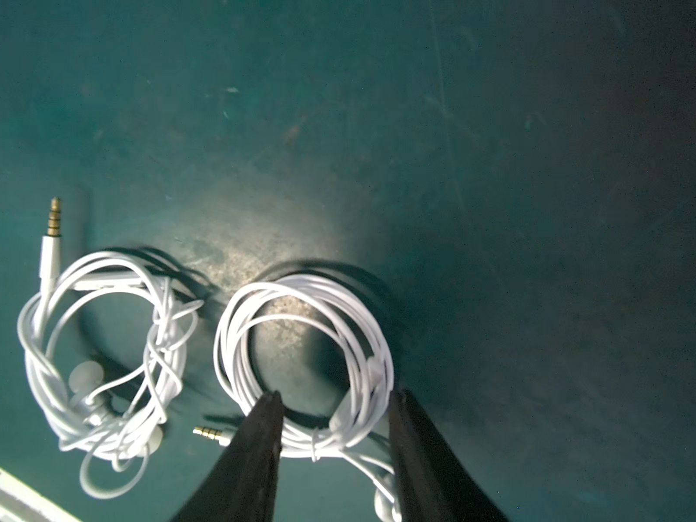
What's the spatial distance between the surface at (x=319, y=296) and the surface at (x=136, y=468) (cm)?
12.7
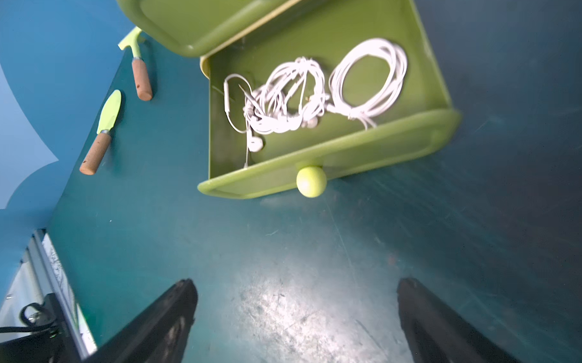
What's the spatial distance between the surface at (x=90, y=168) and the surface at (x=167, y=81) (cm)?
20.2
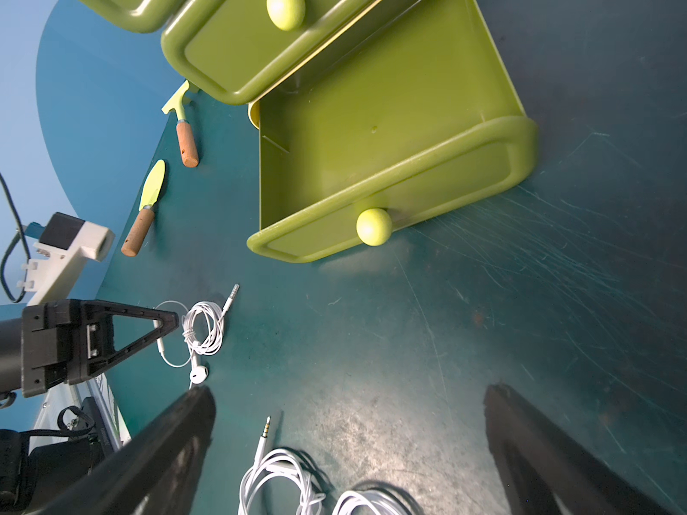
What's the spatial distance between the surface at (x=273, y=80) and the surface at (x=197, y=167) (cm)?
29.0
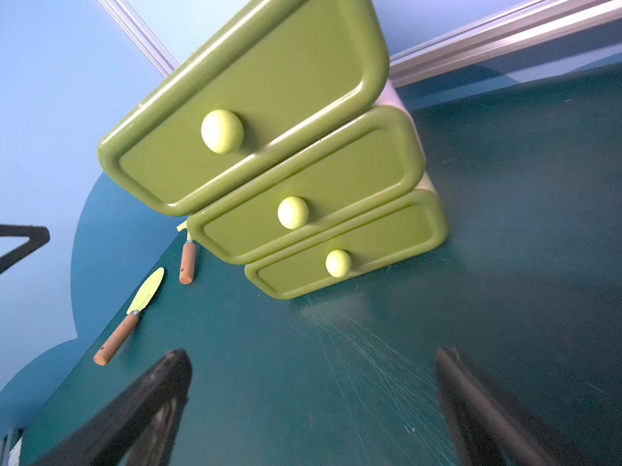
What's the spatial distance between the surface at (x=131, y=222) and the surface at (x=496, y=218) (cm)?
68.1
